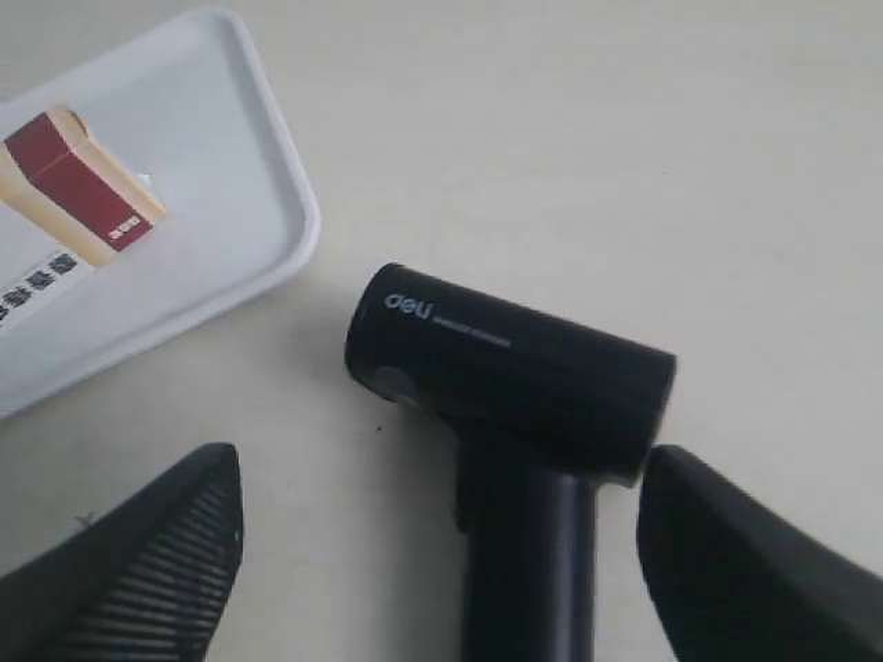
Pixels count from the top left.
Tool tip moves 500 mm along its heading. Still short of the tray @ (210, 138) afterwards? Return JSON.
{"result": false}
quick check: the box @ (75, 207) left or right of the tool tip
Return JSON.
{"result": "left"}
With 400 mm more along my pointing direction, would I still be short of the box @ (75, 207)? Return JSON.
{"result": false}
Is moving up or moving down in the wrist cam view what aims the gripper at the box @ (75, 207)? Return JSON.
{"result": "up"}
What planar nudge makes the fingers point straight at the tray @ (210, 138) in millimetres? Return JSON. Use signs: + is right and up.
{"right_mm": -112, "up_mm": 32}
